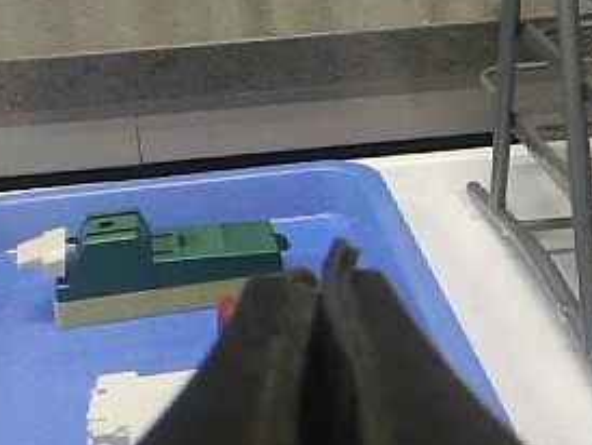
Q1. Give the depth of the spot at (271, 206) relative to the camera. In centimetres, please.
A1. 66.2 centimetres

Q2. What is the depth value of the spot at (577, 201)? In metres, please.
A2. 0.481 metres

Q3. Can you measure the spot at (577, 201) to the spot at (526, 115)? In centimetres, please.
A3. 14.6 centimetres

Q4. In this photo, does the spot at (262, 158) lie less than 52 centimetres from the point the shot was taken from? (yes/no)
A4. no

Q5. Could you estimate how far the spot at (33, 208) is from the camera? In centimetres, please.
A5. 63.8 centimetres

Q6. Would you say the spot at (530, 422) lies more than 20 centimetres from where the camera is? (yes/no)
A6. yes

